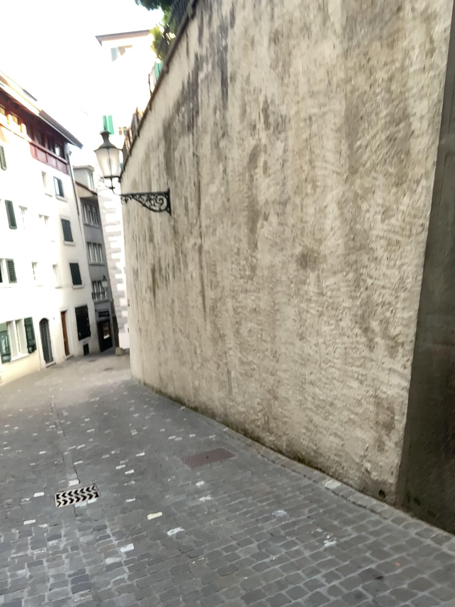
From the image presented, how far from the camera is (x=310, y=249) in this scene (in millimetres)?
3857

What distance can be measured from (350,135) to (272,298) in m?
1.77

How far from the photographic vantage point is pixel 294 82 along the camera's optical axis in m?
3.97

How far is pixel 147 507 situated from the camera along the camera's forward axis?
3.87 metres

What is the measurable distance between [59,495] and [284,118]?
3756mm

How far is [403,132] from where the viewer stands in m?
2.77

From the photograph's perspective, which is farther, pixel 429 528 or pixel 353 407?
pixel 353 407

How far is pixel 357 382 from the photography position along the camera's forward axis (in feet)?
11.0

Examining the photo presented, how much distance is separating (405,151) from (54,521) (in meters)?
3.55

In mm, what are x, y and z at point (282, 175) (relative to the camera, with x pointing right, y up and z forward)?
(468, 1022, 4266)

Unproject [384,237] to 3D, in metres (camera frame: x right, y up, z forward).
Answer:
(0.93, 0.35, 2.99)

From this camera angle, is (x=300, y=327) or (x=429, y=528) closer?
(x=429, y=528)

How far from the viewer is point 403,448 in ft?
9.39

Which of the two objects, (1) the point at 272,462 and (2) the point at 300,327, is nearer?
(2) the point at 300,327

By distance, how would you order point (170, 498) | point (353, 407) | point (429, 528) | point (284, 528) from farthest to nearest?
point (170, 498) > point (353, 407) > point (284, 528) > point (429, 528)

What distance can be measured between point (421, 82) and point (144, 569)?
10.0ft

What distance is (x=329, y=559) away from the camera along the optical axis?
2.61m

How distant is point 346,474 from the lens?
3.55 m

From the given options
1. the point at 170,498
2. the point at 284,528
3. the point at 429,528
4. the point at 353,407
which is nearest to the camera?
the point at 429,528

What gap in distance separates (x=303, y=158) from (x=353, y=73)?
0.81 metres

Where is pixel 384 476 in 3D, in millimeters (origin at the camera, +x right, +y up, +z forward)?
(964, -1100, 3102)

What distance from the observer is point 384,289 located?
9.90ft

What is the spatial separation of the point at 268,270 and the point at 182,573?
8.72 feet
